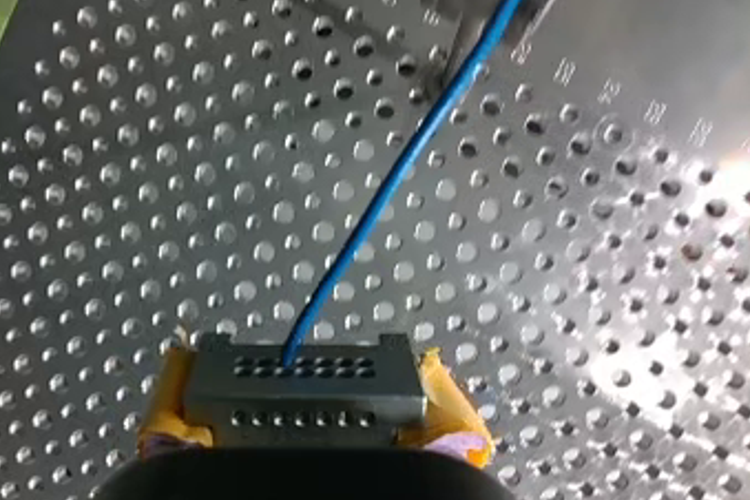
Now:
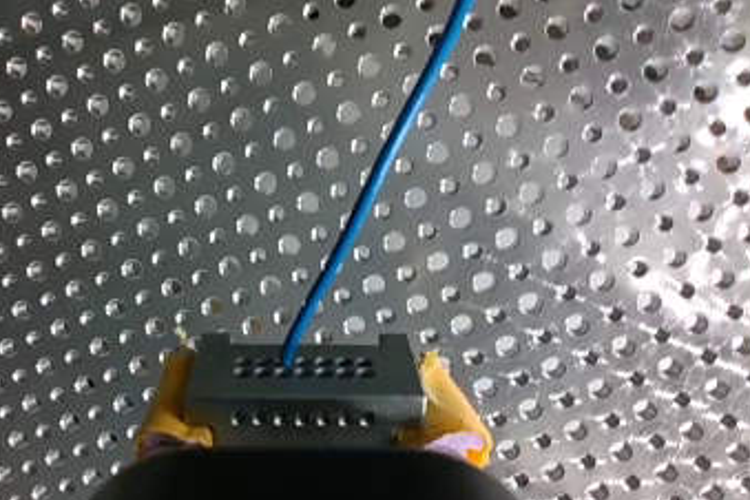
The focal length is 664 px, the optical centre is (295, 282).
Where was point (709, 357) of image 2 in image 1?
[676, 431]
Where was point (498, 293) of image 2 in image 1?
[480, 364]
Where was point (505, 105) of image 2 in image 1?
[487, 191]
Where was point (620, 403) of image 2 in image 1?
[594, 473]
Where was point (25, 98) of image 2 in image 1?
[43, 167]
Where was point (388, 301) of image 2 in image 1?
hidden
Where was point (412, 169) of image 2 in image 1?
[401, 245]
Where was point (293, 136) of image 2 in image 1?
[291, 211]
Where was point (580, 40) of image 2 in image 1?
[557, 137]
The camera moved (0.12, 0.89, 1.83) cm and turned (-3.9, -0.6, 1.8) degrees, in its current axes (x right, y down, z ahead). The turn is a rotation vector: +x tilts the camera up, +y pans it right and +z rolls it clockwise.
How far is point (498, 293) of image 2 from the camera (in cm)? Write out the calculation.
Match in image 1: (480, 364)
Lens distortion: small
Without the rotation = (480, 364) rotated by (3.9, 0.6, -1.8) degrees = (488, 313)
Shift in y = 313 - 293 = 20 px
Pixels from centre = 313 - 282 = 31 px
Depth = (focal length · move down - pixels from centre · move ahead) / shift = (664 · 0.89 - 31 · 1.83) / 20 = (590.96 - 56.73) / 20 = 534.23 / 20 = 26.7 cm
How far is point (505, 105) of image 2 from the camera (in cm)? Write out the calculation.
Match in image 1: (487, 191)
Lens distortion: small
Without the rotation = (487, 191) rotated by (3.9, 0.6, -1.8) degrees = (493, 138)
Shift in y = 138 - 105 = 33 px
Pixels from centre = 138 - 282 = -144 px
Depth = (focal length · move down - pixels from centre · move ahead) / shift = (664 · 0.89 - (-144) · 1.83) / 33 = (590.96 - (-263.52)) / 33 = 854.48 / 33 = 25.9 cm
